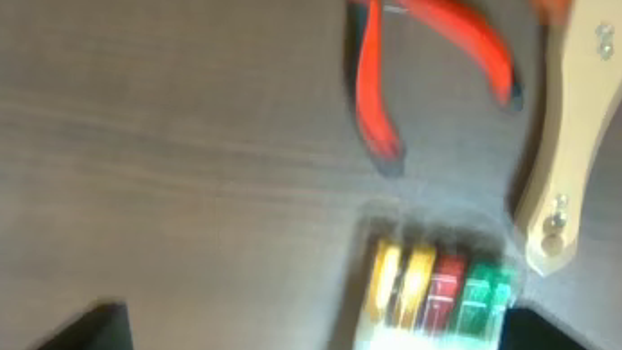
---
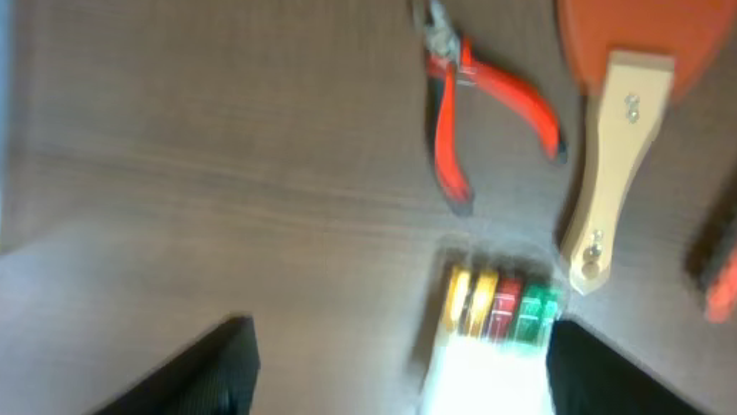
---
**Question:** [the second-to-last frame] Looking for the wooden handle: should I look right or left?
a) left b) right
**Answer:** b) right

